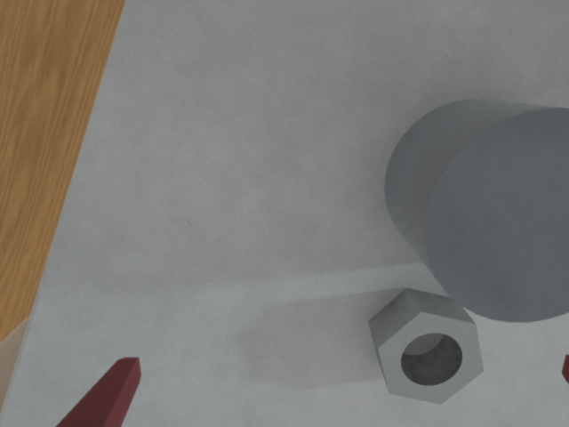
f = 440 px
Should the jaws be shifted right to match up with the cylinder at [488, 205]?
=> Yes.
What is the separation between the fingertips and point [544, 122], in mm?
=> 69 millimeters.
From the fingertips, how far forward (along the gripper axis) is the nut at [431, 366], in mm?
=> 47 millimeters.
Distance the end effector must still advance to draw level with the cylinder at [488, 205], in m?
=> 0.015 meters.
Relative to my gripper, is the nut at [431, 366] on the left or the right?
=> Right.
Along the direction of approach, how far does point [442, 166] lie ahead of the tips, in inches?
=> 0.7 inches.
